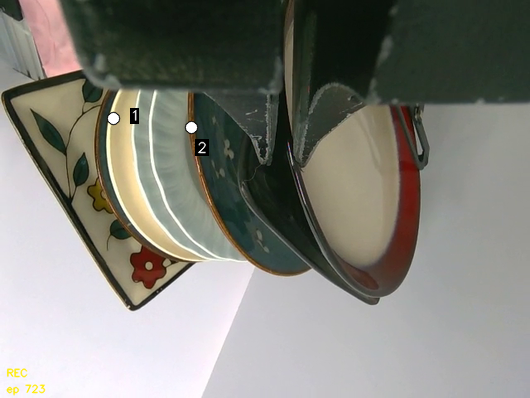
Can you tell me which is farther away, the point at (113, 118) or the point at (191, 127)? The point at (113, 118)
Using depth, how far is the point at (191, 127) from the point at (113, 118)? Around 10.4 cm
